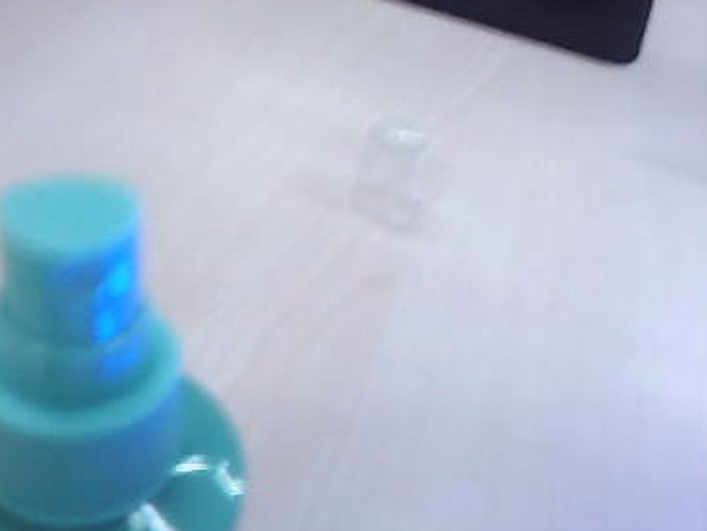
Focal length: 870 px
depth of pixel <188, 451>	115 mm.
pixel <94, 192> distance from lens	91 mm.
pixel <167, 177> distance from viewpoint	279 mm.
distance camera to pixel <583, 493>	214 mm.
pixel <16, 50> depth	319 mm.
